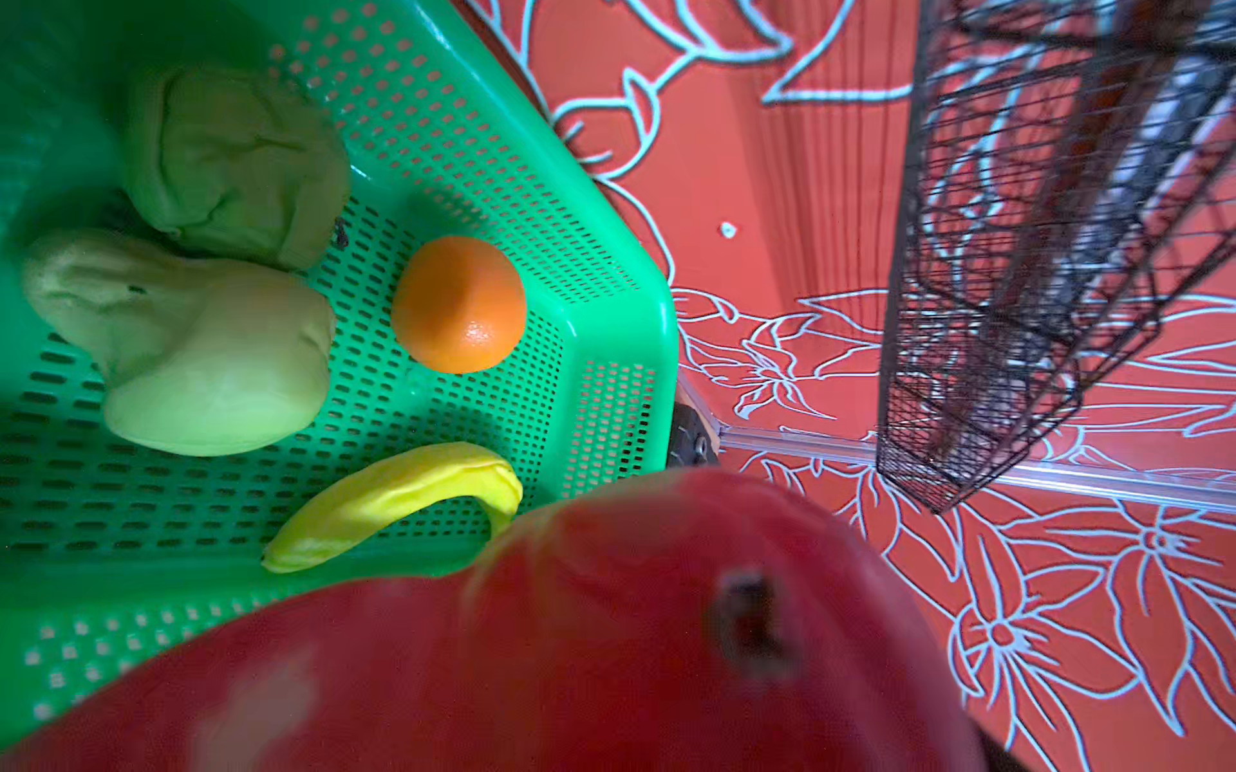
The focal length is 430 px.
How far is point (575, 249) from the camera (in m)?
0.310
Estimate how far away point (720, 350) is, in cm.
63.2
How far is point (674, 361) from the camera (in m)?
0.397
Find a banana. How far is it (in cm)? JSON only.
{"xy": [409, 480], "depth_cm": 23.5}
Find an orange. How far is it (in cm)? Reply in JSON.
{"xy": [461, 303], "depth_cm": 22.6}
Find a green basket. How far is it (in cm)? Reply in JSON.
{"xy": [135, 532], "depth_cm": 16.9}
